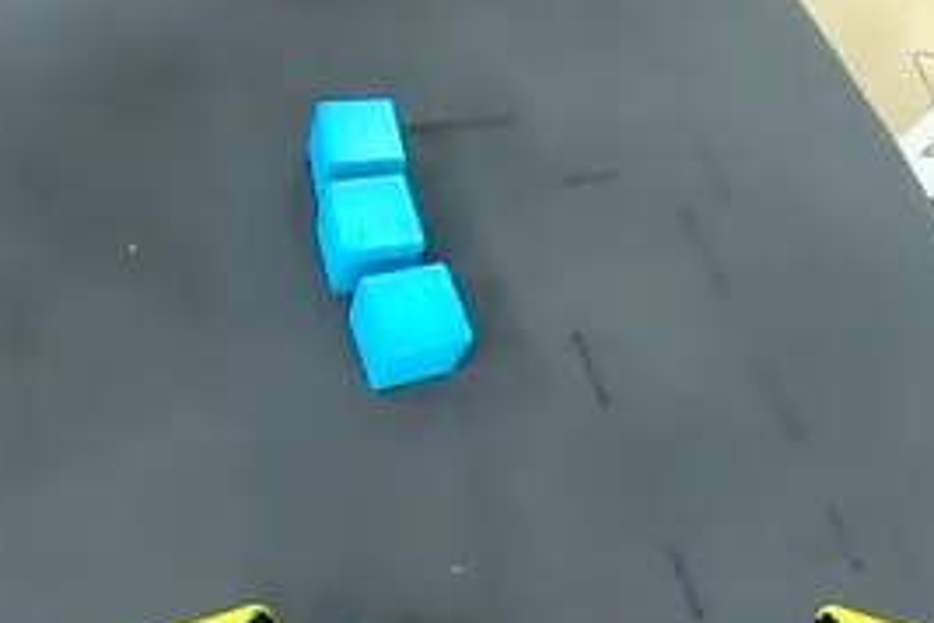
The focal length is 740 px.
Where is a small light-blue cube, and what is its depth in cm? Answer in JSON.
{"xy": [414, 330], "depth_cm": 23.2}
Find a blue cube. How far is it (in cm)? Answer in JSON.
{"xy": [358, 131], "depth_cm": 25.4}
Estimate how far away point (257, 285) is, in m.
0.247
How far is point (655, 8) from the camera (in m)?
0.410
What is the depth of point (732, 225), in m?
0.353
